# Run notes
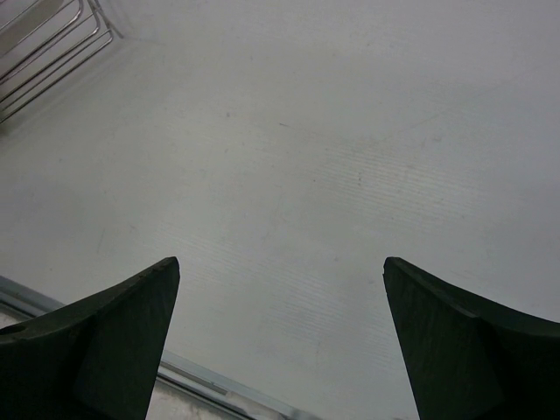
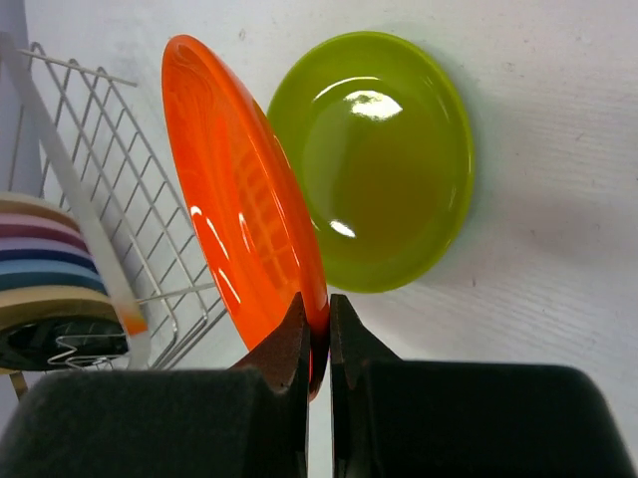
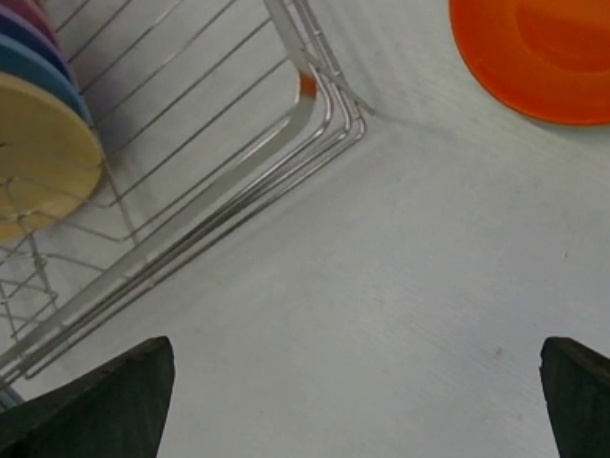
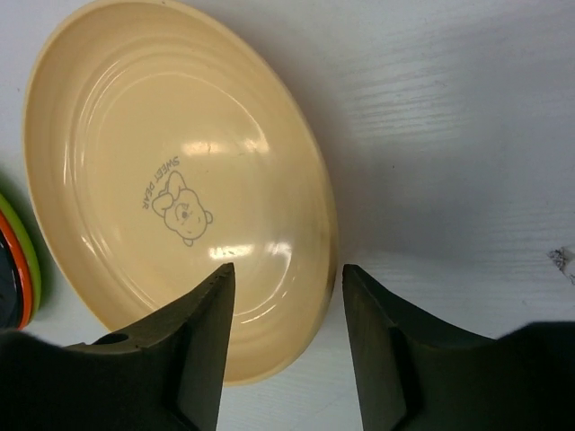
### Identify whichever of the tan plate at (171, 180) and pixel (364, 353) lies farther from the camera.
The tan plate at (171, 180)

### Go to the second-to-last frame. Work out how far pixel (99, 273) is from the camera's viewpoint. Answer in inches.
Approx. 20 inches

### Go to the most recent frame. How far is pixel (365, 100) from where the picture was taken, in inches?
Approx. 6 inches

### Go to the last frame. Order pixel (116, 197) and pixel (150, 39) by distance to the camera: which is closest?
Pixel (150, 39)

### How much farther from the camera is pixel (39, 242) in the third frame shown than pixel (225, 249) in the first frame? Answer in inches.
7 inches

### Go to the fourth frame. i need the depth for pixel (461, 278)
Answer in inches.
Approx. 6 inches

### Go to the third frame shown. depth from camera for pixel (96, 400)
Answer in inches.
Approx. 4 inches

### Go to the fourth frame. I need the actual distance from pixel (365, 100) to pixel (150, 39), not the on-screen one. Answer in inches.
Approx. 4 inches

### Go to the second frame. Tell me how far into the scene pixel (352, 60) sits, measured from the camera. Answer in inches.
Approx. 9 inches

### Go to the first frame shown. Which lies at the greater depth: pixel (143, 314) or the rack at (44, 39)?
The rack at (44, 39)

